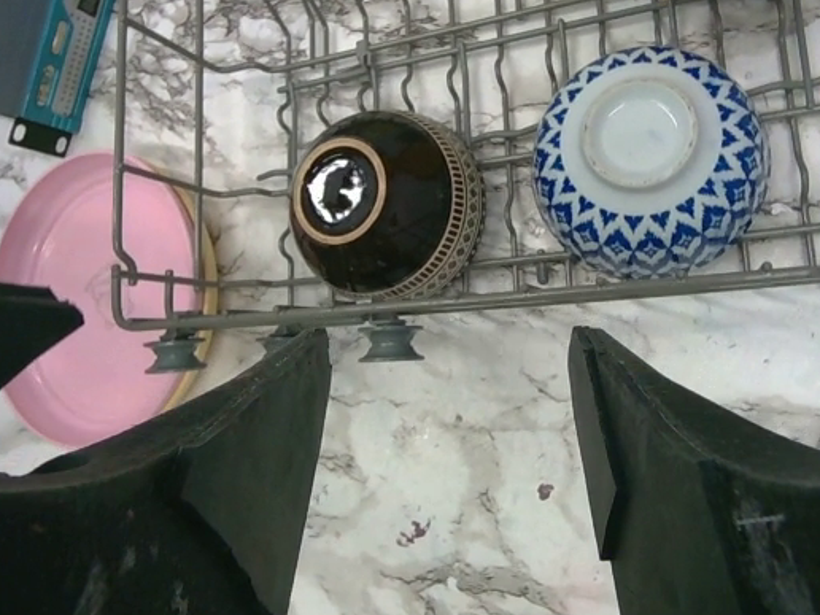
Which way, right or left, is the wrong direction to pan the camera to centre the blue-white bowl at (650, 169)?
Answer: Left
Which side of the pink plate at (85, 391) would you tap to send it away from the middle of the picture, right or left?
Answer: Right
